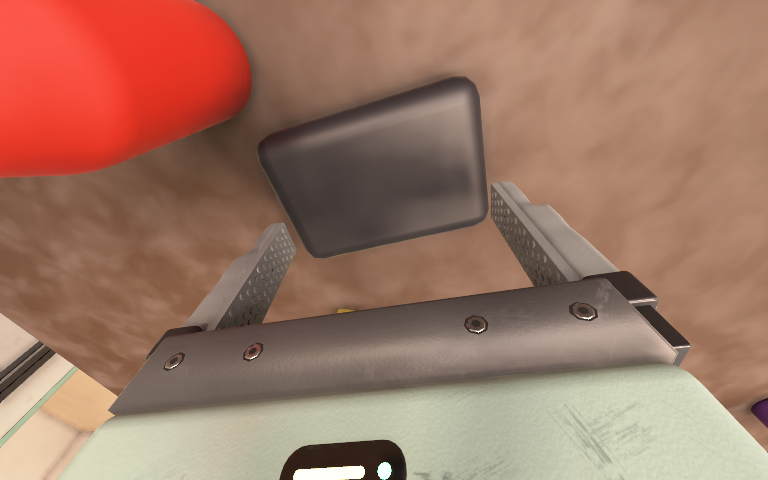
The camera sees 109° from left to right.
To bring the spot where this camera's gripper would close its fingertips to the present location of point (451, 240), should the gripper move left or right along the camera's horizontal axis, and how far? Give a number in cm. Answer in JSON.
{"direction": "right", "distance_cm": 5.1}

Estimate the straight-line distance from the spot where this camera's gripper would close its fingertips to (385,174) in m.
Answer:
0.03

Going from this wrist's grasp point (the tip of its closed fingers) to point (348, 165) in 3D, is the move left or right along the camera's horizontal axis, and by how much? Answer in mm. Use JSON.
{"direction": "left", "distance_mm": 21}

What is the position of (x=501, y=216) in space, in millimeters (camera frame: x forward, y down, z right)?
(130, -11, 55)

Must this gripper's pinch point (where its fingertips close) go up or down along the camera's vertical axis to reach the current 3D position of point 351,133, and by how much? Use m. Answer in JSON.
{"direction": "up", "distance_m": 0.045}

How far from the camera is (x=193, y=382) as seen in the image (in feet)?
0.20

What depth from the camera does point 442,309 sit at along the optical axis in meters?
0.06

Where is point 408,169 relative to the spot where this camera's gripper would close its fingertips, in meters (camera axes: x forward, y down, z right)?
(0.005, -0.028, 0.013)

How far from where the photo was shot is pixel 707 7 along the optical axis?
0.14 meters

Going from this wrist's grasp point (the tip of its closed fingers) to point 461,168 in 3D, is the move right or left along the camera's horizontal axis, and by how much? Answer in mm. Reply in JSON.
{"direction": "right", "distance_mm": 42}

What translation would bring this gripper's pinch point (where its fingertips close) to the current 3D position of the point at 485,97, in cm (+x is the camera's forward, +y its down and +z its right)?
(0.6, -7.0, 5.7)

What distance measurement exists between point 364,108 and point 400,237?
0.262ft

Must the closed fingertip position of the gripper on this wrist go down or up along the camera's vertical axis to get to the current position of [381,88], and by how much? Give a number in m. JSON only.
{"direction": "up", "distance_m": 0.074}

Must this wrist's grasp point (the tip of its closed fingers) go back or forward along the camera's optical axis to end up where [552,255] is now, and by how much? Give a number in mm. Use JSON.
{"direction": "back", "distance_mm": 64}

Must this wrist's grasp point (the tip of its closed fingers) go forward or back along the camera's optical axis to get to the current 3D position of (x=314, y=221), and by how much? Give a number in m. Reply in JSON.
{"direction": "forward", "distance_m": 0.025}

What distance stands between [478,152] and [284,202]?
11.8cm

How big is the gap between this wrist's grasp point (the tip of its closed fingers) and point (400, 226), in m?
0.03

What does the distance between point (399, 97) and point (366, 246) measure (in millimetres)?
92

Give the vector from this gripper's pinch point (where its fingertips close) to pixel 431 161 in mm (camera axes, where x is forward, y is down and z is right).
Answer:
(2, -32, 25)

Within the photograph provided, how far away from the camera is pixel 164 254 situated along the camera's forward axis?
0.742ft
